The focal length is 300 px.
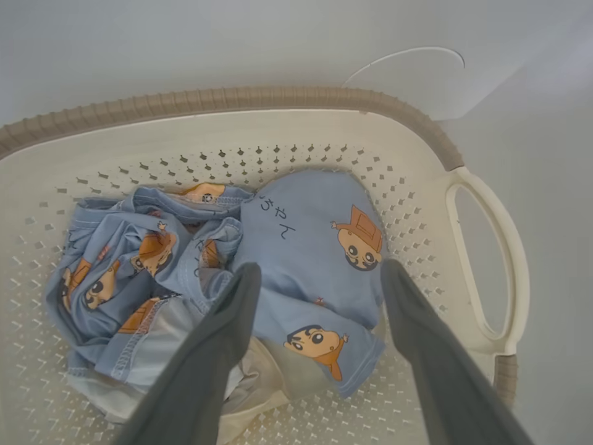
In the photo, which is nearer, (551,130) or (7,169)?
(7,169)

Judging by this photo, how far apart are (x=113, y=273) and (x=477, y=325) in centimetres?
22.8

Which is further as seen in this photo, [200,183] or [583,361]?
[583,361]

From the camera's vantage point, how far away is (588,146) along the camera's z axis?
34.5 cm

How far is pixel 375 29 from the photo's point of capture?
164 mm

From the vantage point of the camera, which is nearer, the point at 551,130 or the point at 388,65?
the point at 388,65

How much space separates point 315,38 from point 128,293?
7.69 inches

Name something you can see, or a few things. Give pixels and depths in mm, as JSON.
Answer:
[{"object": "basket", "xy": [181, 102], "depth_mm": 173}, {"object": "clothes", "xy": [311, 247], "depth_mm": 207}]

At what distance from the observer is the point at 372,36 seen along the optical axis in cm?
17.0

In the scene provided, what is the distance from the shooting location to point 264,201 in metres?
0.216

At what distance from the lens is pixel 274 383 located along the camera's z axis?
23.8 cm

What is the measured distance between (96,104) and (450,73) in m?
0.234

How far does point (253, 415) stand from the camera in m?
0.218

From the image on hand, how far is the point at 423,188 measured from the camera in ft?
0.636

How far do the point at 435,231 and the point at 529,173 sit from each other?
231 millimetres

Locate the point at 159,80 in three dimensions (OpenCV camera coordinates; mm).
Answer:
(-77, -80, 178)

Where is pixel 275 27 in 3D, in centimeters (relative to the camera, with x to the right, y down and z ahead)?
(-1.0, -9.9, 15.4)

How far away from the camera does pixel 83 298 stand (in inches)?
7.98
